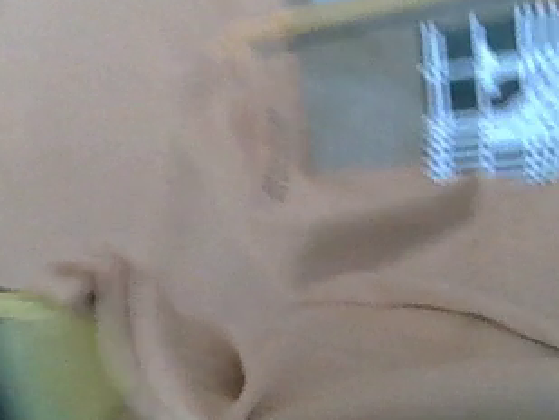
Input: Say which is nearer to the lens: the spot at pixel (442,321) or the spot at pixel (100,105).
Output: the spot at pixel (442,321)
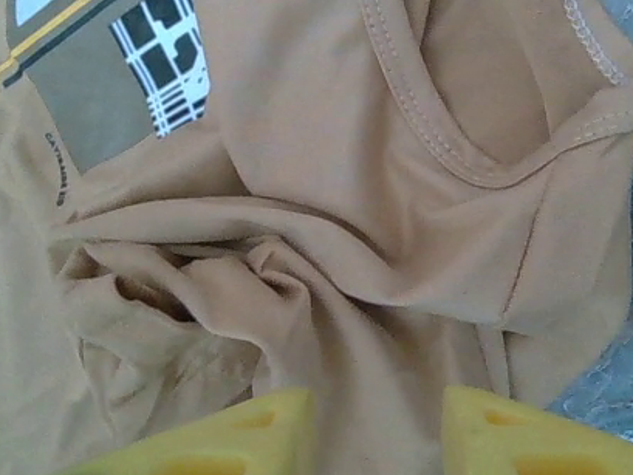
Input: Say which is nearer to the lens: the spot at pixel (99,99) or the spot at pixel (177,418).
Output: the spot at pixel (177,418)
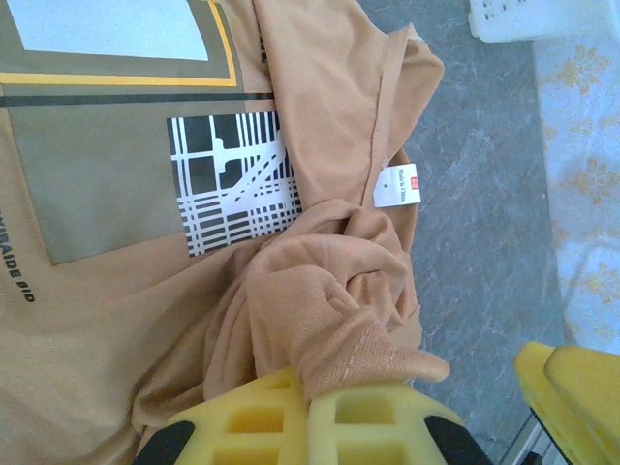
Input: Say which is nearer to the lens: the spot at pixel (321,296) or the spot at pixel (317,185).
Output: the spot at pixel (321,296)
